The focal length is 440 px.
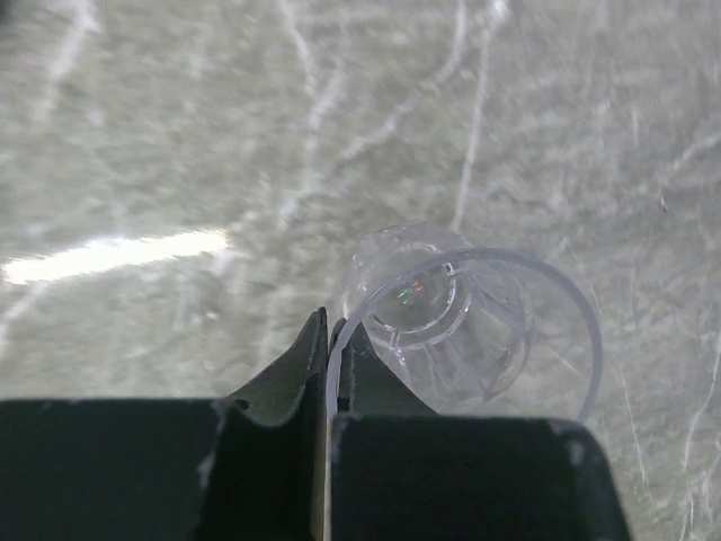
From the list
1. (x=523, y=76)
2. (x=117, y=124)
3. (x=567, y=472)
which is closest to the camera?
(x=567, y=472)

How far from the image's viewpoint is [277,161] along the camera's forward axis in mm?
277

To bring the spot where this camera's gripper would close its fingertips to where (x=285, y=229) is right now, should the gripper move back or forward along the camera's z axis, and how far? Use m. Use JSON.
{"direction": "forward", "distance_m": 0.129}

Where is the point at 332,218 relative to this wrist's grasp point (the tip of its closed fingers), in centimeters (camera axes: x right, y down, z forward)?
(-1.1, -5.3, 13.4)

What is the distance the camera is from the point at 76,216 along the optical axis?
25.7cm

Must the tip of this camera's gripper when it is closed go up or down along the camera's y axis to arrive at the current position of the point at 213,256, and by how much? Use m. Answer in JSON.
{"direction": "up", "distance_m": 0.028}

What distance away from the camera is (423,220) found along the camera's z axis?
0.961 feet

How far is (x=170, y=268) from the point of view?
26.6cm

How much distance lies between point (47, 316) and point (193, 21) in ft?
0.646

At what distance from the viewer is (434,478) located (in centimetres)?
3.0

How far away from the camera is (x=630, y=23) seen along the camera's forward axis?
320 mm

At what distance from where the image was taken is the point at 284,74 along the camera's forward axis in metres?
0.278

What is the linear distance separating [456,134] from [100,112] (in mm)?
223

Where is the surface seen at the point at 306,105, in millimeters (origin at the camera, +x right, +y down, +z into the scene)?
(-33, -107, 280)

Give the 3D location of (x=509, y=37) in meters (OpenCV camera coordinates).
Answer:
(0.105, -0.164, 0.304)

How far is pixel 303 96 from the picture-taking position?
28.0 cm

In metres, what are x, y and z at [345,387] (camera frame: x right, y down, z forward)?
(-0.003, 0.023, 0.088)

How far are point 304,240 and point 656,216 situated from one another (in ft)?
0.850

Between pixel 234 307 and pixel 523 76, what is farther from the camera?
pixel 523 76

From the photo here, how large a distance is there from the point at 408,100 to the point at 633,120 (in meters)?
0.171

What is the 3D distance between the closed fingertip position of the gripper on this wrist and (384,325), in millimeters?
144

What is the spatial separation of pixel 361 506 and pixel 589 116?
354 mm

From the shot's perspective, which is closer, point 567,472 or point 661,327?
point 567,472

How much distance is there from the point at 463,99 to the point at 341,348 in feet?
0.798

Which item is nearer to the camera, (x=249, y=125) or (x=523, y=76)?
(x=249, y=125)

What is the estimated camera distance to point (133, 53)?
263 millimetres

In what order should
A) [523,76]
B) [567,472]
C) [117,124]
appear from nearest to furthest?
[567,472]
[117,124]
[523,76]
